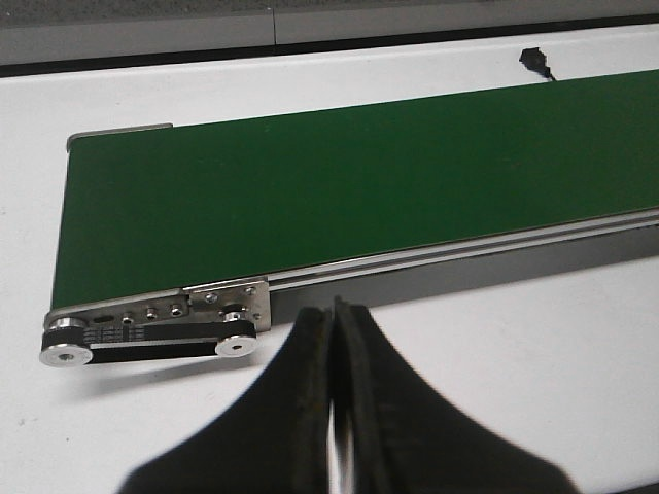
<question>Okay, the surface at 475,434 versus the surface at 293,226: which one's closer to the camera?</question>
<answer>surface at 475,434</answer>
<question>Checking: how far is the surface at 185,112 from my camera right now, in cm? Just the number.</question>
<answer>51.6</answer>
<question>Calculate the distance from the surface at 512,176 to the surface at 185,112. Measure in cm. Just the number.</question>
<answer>32.4</answer>
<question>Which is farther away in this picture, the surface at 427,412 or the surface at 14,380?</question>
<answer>surface at 14,380</answer>
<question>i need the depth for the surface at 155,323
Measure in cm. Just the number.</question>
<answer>32.0</answer>
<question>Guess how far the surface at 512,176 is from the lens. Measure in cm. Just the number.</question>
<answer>38.1</answer>
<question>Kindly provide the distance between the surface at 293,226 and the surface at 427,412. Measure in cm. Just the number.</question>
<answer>27.6</answer>
